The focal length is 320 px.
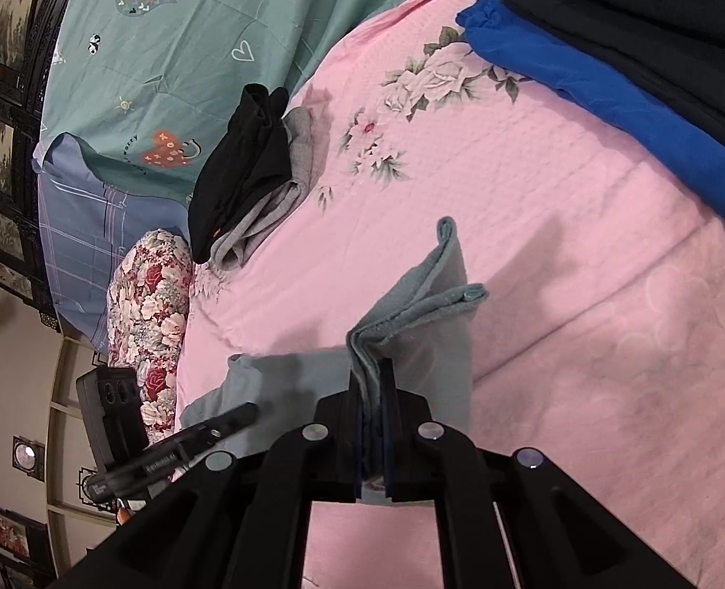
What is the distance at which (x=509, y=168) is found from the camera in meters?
0.209

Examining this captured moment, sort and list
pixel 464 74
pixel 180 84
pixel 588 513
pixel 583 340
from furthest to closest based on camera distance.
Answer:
1. pixel 180 84
2. pixel 464 74
3. pixel 583 340
4. pixel 588 513

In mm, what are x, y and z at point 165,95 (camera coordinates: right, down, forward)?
(-433, -428, 494)

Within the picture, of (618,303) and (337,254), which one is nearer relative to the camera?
(618,303)

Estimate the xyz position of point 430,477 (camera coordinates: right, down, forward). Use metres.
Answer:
(0.016, 0.044, 0.067)

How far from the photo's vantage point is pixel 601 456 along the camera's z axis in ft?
0.345

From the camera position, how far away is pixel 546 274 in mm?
166

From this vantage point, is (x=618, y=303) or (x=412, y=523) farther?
(x=412, y=523)

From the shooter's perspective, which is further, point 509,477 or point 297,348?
point 297,348

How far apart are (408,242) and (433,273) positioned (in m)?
0.134

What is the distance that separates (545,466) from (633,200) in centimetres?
16.9

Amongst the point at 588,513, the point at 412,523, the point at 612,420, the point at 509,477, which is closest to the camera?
the point at 588,513

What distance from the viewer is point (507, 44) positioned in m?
0.212

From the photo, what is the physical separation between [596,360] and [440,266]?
0.097m

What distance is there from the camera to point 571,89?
6.40 inches

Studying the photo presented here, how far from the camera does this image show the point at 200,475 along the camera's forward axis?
0.203 feet

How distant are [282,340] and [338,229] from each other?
0.142 meters

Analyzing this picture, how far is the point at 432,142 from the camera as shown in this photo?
0.278 m

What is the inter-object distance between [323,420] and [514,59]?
313 mm

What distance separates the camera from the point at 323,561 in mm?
189

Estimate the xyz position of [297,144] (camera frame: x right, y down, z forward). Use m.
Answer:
(-0.096, -0.220, 0.427)

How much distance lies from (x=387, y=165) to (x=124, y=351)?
2.887 ft

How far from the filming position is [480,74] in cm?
25.3
